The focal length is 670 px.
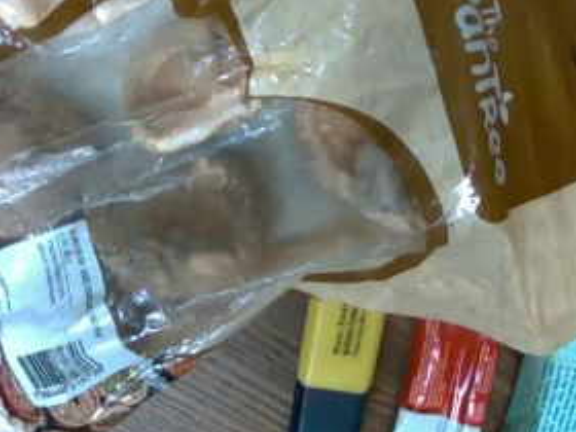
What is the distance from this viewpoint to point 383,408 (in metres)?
0.24

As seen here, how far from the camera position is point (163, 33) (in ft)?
0.59

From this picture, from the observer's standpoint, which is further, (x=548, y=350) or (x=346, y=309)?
(x=346, y=309)

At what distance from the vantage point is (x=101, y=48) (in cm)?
18.2

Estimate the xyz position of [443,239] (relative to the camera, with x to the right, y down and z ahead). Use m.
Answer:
(0.040, 0.006, 0.168)

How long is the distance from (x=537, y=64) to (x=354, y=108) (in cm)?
5.1

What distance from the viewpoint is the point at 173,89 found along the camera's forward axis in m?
0.18

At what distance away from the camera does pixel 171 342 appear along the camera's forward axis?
191 millimetres

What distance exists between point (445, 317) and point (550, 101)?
0.219 ft

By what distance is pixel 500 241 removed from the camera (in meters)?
0.17

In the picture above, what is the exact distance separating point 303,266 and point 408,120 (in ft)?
0.15

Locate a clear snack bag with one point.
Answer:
(258, 173)

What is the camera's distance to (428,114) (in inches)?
6.40

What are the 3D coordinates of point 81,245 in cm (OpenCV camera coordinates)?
(-5.5, 0.8, 18.7)

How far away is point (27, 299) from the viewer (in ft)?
0.62

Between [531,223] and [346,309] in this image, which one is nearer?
[531,223]

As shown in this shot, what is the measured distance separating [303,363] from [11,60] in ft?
0.40

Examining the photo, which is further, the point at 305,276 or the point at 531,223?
the point at 305,276
